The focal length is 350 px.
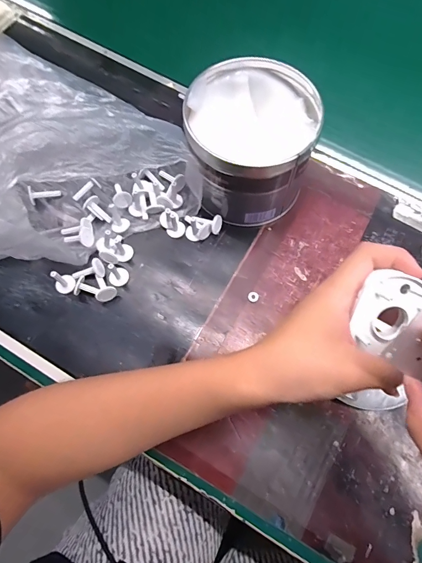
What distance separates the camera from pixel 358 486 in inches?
11.87

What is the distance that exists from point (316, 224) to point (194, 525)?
39.6cm

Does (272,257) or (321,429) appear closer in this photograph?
(321,429)

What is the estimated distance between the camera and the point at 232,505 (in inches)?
11.83

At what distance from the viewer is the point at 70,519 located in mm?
443

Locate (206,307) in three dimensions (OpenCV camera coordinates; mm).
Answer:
(-4, 28, 365)

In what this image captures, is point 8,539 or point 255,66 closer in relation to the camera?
point 255,66

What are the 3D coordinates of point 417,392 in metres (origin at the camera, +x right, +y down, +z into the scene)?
(0.126, 0.067, 0.204)

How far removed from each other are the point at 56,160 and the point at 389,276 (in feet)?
0.95

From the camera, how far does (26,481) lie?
0.27 metres

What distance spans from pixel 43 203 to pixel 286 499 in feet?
1.30

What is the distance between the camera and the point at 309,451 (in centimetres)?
31.2

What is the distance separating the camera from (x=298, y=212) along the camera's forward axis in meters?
0.40

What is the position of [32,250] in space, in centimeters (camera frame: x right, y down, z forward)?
(-17.8, -3.1, 36.0)

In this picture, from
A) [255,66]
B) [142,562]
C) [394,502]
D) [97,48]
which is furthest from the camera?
[97,48]

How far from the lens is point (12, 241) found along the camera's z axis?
0.35 m

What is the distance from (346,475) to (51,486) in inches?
9.99

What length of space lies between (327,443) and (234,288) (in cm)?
17.5

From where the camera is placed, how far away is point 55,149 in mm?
314

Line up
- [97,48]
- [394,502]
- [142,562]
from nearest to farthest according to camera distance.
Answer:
[394,502] → [142,562] → [97,48]

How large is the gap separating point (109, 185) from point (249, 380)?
0.962 feet

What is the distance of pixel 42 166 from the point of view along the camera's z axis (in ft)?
1.03

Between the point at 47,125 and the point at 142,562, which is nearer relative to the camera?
the point at 47,125
